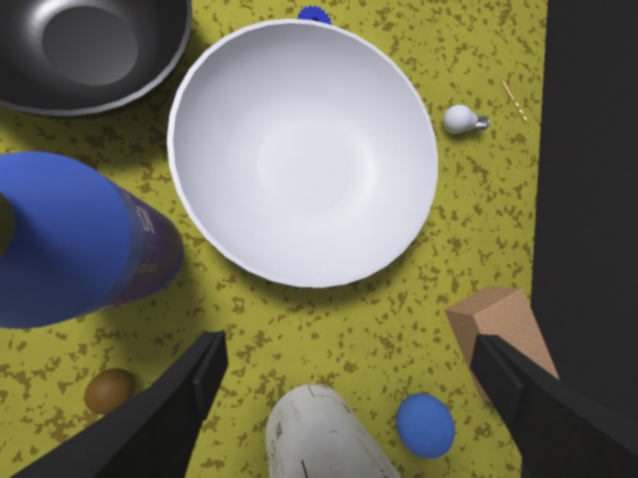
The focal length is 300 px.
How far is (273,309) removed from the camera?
235mm

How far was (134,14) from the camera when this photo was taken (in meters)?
0.23

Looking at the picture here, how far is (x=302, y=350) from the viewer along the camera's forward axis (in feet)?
0.78

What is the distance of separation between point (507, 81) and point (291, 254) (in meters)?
0.29

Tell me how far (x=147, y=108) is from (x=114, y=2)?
0.08 metres

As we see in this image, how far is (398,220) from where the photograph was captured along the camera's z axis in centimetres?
23.5

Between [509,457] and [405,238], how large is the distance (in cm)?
23.1

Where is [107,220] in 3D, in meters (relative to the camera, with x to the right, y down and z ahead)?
(-0.079, -0.007, 0.112)

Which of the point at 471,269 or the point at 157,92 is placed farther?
the point at 471,269

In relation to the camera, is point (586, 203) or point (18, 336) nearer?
point (18, 336)

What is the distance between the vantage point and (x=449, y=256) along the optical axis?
27.6 cm

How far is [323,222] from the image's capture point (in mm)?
246

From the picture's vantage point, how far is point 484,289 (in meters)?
0.28

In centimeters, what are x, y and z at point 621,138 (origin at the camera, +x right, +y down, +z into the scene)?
(48.4, -16.0, 48.4)

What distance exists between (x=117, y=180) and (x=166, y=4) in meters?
0.13

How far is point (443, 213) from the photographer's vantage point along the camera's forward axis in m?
0.28

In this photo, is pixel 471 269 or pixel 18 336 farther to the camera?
pixel 471 269
